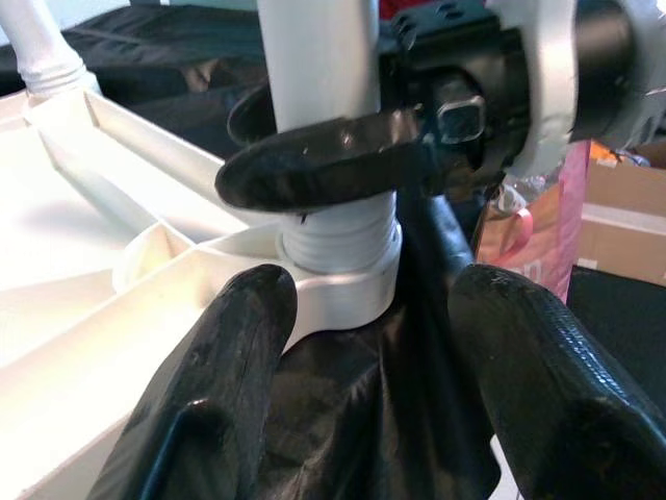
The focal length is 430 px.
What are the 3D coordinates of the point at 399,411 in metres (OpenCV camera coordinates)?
(0.022, 0.061, 0.158)

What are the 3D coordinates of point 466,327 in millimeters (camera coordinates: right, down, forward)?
(29, 18, 95)

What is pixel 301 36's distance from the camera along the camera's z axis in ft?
0.357

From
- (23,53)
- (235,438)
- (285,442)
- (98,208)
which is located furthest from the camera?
(23,53)

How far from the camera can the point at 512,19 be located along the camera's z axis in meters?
0.109

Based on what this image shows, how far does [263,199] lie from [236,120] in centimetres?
6.0

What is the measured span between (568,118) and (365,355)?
0.353 feet

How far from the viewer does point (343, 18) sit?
107 millimetres

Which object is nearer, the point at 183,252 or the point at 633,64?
the point at 633,64

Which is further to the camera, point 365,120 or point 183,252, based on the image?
point 183,252

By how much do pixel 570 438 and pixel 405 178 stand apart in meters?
0.072

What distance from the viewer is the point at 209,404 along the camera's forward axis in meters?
0.057

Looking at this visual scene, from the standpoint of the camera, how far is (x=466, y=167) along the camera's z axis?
12.0 centimetres

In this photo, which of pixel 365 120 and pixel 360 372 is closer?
pixel 365 120

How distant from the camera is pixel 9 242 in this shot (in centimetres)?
21.6

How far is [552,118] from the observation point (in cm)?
11.0

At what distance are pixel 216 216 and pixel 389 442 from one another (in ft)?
0.429

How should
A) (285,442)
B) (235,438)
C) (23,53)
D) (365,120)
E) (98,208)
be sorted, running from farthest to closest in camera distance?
1. (23,53)
2. (98,208)
3. (285,442)
4. (365,120)
5. (235,438)

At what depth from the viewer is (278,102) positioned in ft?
0.410

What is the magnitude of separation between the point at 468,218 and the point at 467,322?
0.125m

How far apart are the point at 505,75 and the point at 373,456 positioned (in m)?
0.130

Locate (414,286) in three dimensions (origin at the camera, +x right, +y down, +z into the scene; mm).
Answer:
(33, 17, 186)

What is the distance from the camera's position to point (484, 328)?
0.086m
